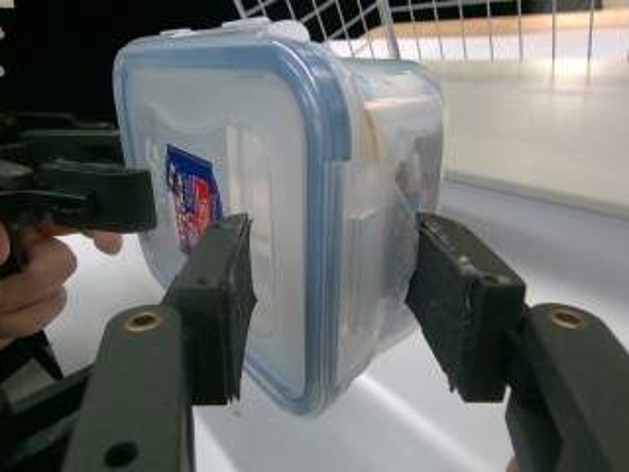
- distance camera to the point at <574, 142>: 26 cm
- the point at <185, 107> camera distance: 13 cm
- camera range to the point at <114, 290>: 34 cm
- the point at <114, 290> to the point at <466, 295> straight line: 32 cm
